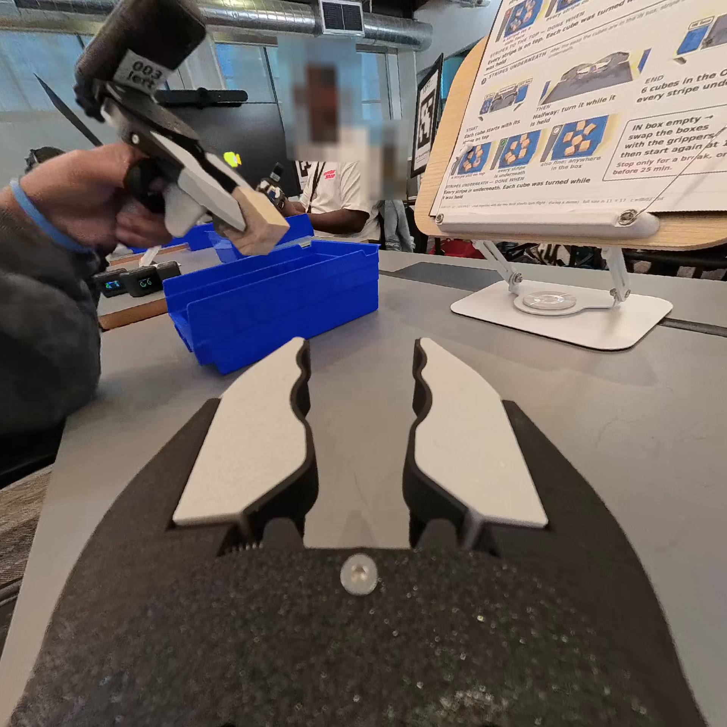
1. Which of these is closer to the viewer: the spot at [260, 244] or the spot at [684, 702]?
the spot at [684, 702]
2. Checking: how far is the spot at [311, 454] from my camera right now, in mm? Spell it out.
seventy-four millimetres
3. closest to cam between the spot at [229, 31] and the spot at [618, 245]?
the spot at [618, 245]
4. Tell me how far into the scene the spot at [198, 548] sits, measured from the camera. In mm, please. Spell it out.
fifty-six millimetres
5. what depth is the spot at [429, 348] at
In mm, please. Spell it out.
one hundred seventeen millimetres
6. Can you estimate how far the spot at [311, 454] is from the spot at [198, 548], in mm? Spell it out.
twenty-eight millimetres
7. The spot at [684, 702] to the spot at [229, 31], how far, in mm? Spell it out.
five thousand eight hundred seventy-eight millimetres
